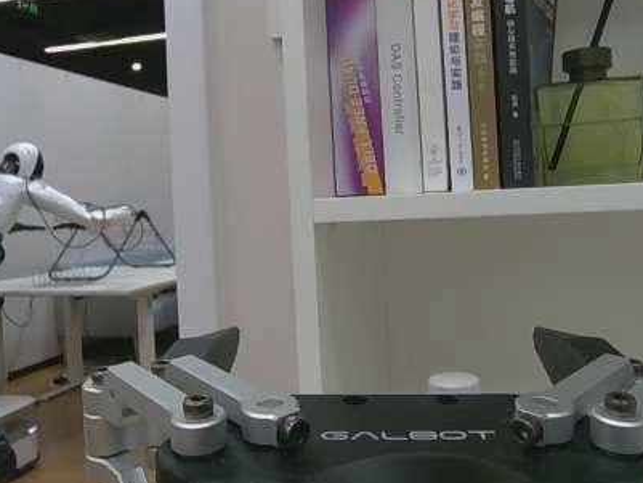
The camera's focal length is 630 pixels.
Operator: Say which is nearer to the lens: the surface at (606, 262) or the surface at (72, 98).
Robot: surface at (606, 262)
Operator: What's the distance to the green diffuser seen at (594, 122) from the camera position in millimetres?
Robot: 517
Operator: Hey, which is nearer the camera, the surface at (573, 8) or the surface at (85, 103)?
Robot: surface at (573, 8)
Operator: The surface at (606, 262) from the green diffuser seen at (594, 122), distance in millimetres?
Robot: 182
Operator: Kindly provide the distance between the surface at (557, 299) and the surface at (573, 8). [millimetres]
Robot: 302
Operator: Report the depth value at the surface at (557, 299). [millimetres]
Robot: 655
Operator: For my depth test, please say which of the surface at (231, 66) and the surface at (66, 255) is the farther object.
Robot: surface at (66, 255)
